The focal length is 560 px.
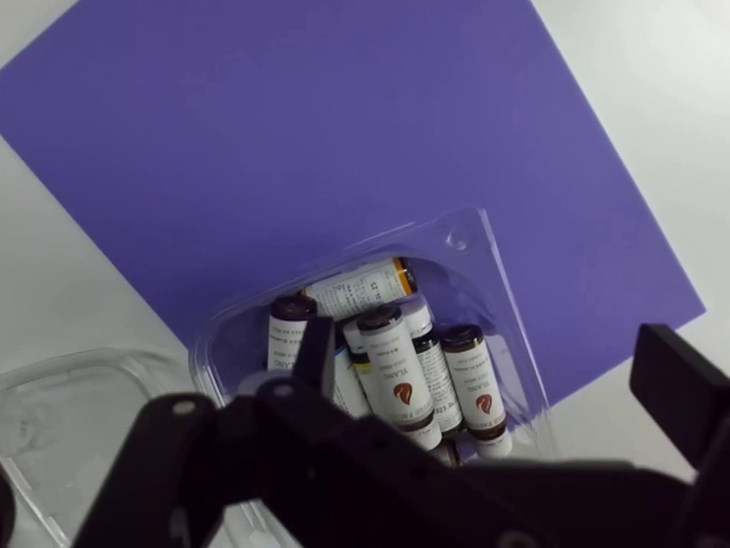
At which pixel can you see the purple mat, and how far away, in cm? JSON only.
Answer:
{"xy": [318, 136], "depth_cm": 29.4}

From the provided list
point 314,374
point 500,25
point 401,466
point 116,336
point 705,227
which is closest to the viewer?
point 401,466

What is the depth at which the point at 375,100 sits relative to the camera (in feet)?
0.945

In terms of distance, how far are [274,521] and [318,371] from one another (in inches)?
10.49

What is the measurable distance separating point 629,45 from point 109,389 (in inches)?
13.63

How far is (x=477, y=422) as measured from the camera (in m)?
0.315

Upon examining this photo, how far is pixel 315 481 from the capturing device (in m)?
0.097

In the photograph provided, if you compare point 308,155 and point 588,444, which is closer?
point 308,155

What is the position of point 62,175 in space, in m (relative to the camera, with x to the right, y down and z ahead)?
(-0.162, -0.053, 0.304)

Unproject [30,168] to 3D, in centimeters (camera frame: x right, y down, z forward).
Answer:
(-17.8, -5.6, 30.4)

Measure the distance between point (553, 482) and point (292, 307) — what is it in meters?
0.199

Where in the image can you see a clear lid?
[71,415]

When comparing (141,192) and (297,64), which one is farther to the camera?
(141,192)

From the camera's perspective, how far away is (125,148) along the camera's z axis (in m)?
0.299

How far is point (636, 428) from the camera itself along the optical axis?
1.113 feet

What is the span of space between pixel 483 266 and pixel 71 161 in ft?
0.731

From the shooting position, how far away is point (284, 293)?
304 millimetres

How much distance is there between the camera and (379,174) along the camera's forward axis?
0.299 meters

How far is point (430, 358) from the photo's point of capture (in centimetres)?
30.5

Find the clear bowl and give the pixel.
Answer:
[462, 232]
